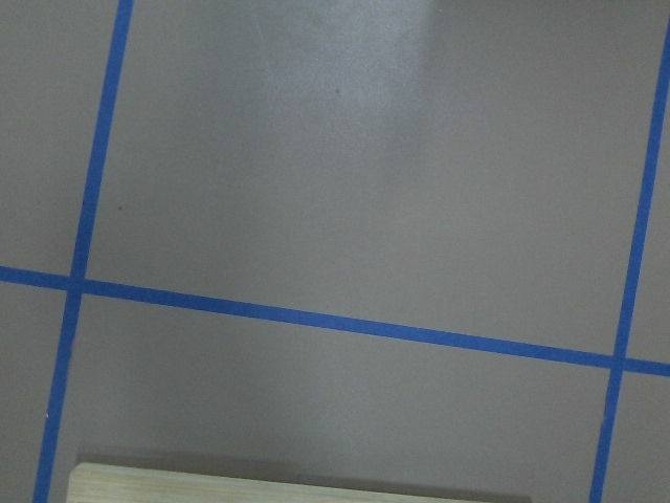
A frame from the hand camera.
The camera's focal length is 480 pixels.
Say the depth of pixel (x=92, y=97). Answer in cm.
Around 33.6 cm.
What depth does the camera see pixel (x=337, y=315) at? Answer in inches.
It's 13.7 in away.
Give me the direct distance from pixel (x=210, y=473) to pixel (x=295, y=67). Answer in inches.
Estimated: 11.6 in.
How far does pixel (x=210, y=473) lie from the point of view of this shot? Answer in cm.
About 34.0 cm from the camera.
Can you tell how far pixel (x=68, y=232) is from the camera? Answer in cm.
33.3 cm or so.
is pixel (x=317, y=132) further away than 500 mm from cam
No
